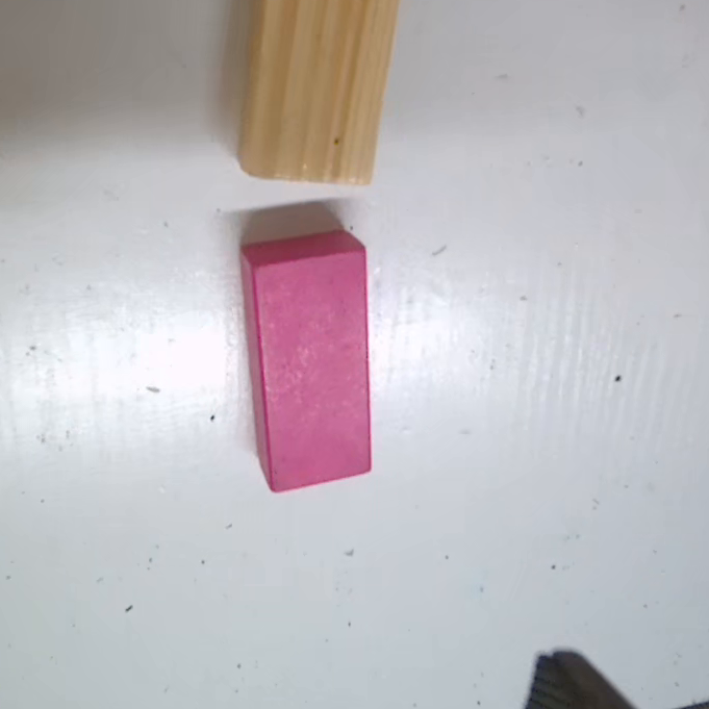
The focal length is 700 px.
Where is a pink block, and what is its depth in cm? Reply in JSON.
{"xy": [310, 273], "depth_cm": 16.3}
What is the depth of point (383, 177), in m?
0.174
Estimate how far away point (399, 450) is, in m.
0.203
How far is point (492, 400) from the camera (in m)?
0.205
